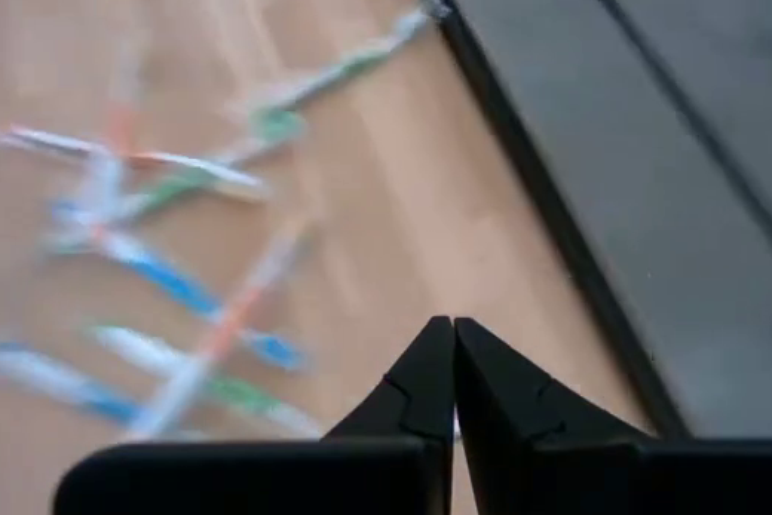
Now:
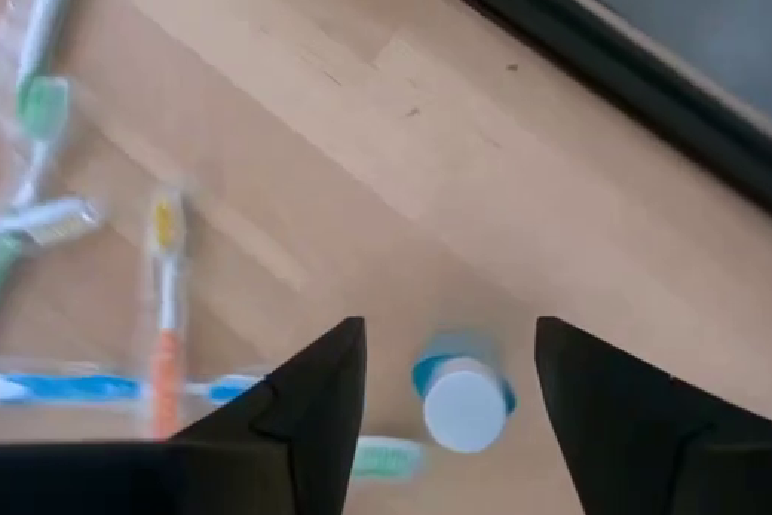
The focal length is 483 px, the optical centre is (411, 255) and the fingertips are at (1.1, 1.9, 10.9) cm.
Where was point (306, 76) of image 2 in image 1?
[433, 205]
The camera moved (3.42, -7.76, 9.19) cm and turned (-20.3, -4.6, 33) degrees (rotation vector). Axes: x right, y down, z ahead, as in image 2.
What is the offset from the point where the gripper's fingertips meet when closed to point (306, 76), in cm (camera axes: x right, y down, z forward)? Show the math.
In image 1: (433, 205)
Lens distortion: small
With the camera's turn undone = (433, 205) rotated by (20.3, 4.6, -33) degrees = (388, 10)
Disparity in x = 388 - 306 = 82 px
Pixels from centre = 388 - 411 = -23 px
Depth = (focal length * move right - pixels from centre * move ahead) / disparity = (483 * 3.42 - (-23) * 9.19) / 82 = (1651.86 - (-211.37)) / 82 = 1863.23 / 82 = 22.7 cm
Right of the camera = (x - centre x) * depth / focal length = (306 - 411) * 22.7 / 483 = -4.9 cm
Down from the camera = (y - centre y) * depth / focal length = (76 - 255) * 22.7 / 483 = -8.4 cm
Offset = (right, down, depth) - fingertips = (-4.9, -8.4, 22.7) - (1.1, 1.9, 10.9) = (-6.0, -10.3, 11.8) cm
Between the fingers? no
